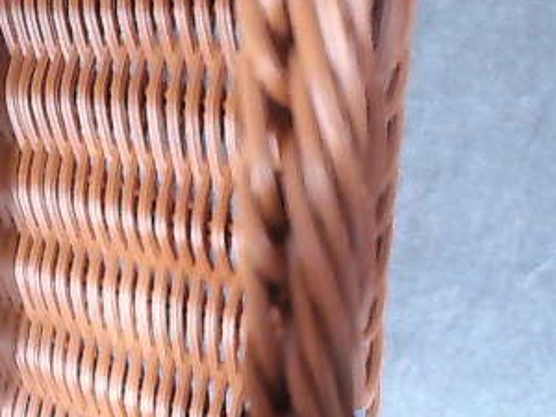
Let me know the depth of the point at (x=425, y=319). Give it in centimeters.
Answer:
31.5 centimeters
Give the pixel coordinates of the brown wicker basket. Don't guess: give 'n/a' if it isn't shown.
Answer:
(x=304, y=104)
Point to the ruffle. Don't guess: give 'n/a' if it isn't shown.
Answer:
n/a
